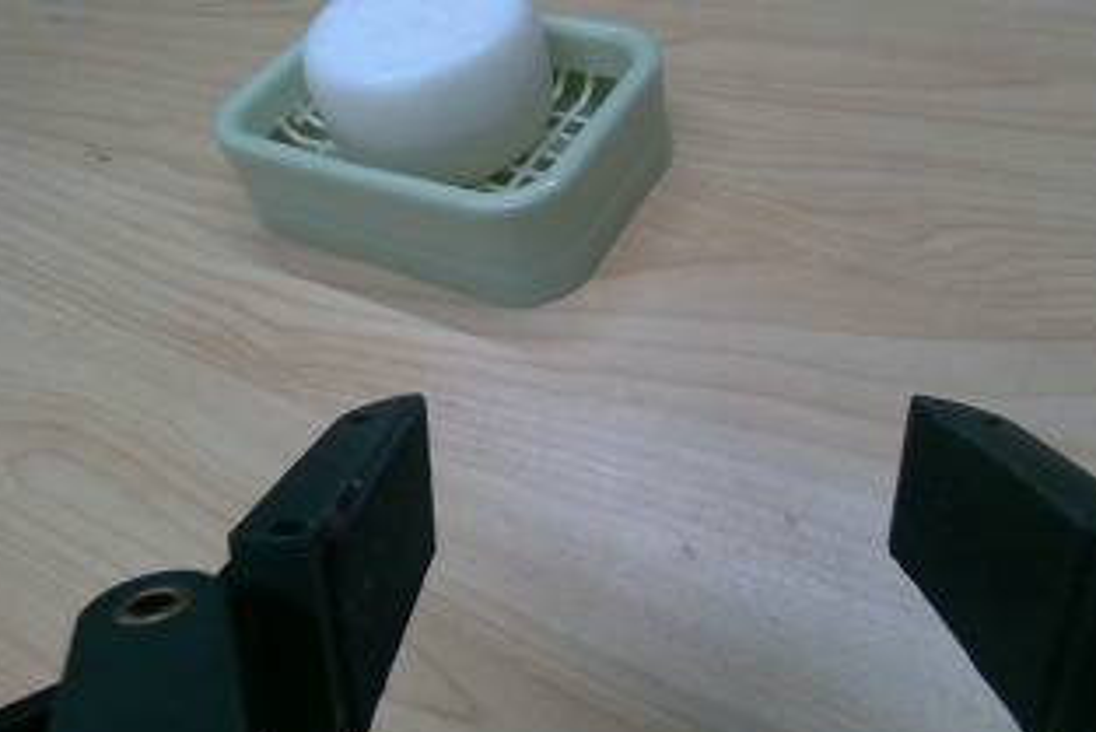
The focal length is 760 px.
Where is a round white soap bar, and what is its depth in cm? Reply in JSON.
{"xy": [425, 68], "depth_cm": 18.7}
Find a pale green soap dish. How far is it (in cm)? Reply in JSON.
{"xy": [505, 239], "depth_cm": 18.8}
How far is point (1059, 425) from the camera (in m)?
0.165
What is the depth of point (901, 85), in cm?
23.8
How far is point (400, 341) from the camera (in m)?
0.207
